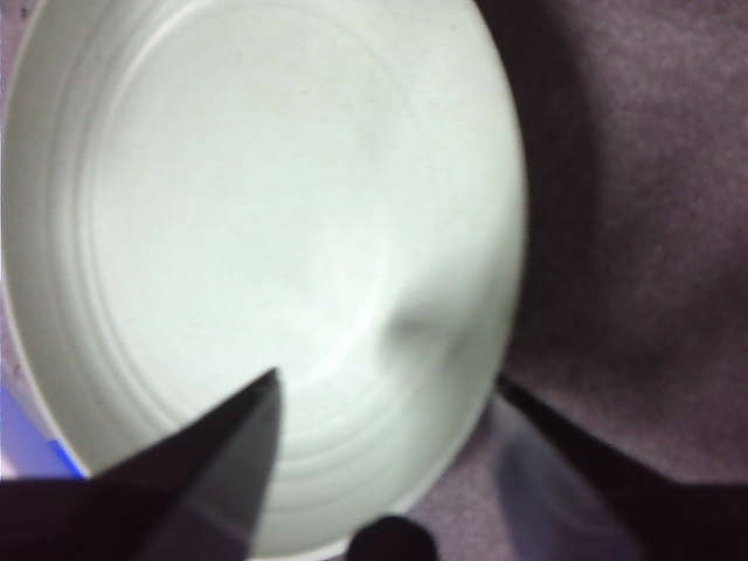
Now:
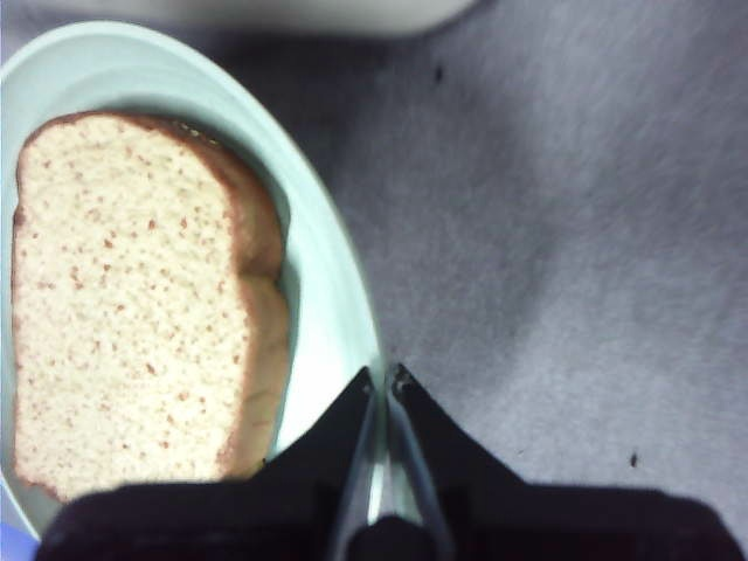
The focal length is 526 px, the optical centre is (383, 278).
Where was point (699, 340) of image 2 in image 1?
out of view
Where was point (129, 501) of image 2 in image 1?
on the gripper
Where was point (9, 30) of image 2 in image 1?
out of view
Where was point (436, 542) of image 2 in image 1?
on the gripper
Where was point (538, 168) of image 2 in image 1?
out of view
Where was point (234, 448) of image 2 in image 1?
out of view
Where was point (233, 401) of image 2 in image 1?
out of view
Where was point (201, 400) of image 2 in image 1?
out of view
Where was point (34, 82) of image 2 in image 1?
out of view
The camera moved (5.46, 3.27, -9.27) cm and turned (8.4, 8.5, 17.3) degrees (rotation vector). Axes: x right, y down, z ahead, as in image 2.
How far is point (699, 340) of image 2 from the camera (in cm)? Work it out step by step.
Match in image 1: out of view, so can't triangulate
Estimated depth: about 19.1 cm
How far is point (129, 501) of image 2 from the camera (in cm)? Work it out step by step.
Match in image 1: it moves with the camera, so can't triangulate
Estimated depth: about 5.5 cm
